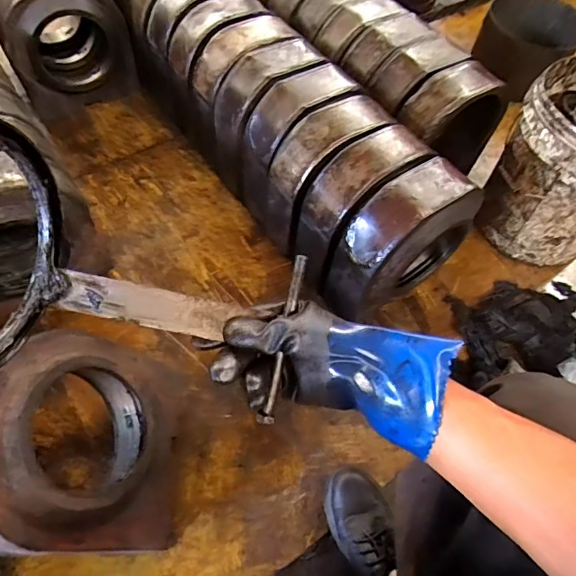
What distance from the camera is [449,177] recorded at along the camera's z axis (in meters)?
0.824

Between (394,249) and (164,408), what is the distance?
1.588 ft

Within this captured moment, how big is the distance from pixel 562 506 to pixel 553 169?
0.861 meters

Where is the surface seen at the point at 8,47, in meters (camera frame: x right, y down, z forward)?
(-0.686, -0.590, 1.116)

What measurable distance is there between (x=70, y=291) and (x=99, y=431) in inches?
20.93

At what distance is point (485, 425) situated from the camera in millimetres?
355

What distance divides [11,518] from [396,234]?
0.672 metres

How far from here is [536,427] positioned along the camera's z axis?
0.357 metres

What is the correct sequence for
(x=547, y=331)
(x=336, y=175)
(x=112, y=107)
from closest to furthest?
(x=336, y=175) → (x=547, y=331) → (x=112, y=107)

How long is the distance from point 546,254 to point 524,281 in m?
0.090

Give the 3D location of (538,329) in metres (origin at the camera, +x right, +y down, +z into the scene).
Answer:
(0.567, 0.094, 1.029)

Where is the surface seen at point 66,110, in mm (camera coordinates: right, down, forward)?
(-629, -504, 1295)

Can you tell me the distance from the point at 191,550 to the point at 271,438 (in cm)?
22.2

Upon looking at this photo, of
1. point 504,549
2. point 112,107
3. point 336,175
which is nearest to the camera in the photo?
point 504,549

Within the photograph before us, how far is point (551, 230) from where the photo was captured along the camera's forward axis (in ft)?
3.601

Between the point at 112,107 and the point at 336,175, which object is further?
the point at 112,107

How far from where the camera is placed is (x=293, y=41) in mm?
1018

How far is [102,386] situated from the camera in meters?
0.792

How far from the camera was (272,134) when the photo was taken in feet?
3.009

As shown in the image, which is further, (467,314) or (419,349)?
(467,314)

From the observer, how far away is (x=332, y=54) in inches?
44.25

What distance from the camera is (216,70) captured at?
0.991 meters
